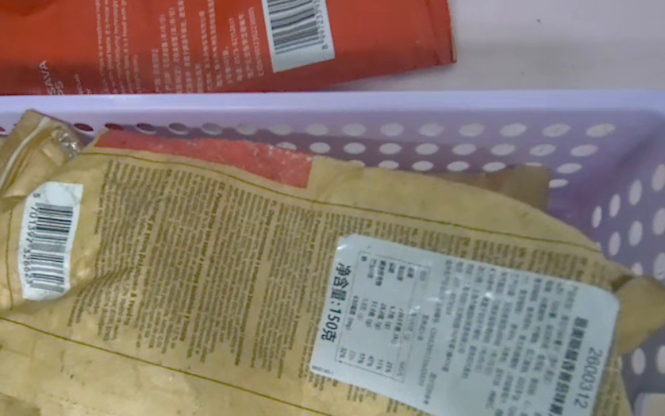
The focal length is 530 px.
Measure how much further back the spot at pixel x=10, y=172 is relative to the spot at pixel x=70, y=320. 2.9 cm
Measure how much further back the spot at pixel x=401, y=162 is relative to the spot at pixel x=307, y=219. 4.2 cm
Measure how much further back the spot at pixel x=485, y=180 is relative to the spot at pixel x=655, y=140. 3.7 cm
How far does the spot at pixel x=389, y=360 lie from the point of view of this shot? 18.8 cm
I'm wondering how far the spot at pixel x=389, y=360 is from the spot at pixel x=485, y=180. 9.7 cm
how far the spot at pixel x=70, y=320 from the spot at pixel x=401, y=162 15.1 cm
